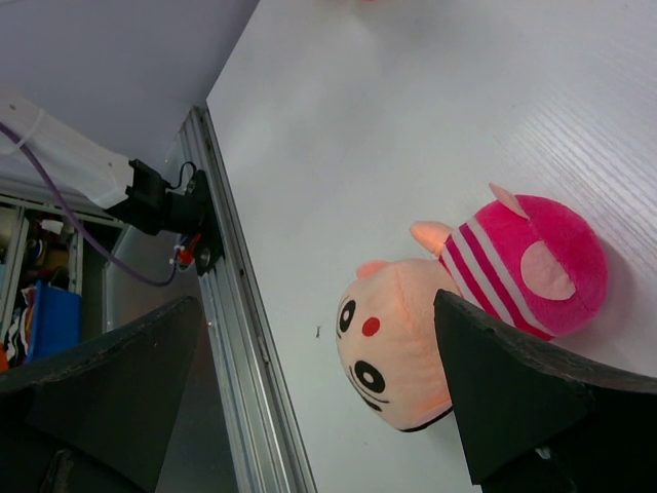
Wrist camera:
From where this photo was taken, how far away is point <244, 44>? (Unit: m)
It's 0.699 m away.
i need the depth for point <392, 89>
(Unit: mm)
About 402 mm.
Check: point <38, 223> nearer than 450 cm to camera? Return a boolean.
true
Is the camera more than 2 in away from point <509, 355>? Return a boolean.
true
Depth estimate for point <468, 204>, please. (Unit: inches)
Point <468, 204> sits about 12.4 in away.
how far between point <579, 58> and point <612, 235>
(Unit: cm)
Around 12.6 cm.
